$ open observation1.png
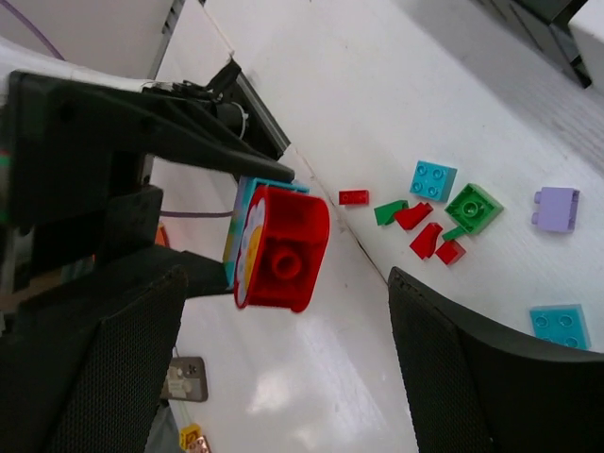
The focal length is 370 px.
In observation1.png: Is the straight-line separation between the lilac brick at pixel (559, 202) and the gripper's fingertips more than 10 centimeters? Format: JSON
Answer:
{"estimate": true}
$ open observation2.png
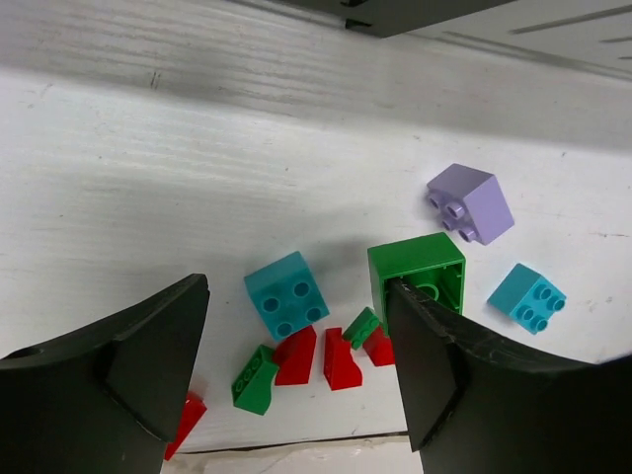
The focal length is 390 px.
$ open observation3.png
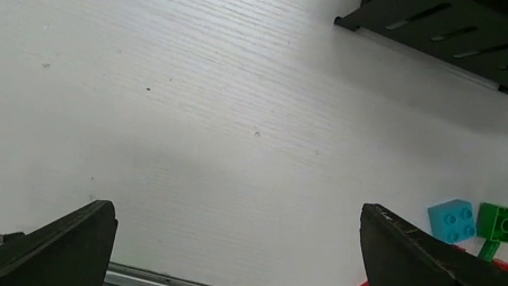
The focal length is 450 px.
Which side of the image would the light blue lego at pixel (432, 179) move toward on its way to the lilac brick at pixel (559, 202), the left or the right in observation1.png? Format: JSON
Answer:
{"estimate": "right"}
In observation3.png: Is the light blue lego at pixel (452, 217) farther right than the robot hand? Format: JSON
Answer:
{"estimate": true}
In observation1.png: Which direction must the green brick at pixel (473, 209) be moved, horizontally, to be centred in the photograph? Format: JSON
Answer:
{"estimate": "left"}
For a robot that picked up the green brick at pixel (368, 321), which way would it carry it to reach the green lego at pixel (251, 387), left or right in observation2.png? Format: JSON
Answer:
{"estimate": "left"}
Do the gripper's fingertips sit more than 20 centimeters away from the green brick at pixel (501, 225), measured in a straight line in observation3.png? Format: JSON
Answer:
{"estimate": true}
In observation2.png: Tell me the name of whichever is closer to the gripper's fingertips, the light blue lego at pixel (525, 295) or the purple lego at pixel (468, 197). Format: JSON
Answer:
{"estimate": "purple lego"}
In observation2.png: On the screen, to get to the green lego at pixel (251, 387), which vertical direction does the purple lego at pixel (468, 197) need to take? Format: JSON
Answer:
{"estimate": "down"}
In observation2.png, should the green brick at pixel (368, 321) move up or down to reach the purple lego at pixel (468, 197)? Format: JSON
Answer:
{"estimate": "up"}
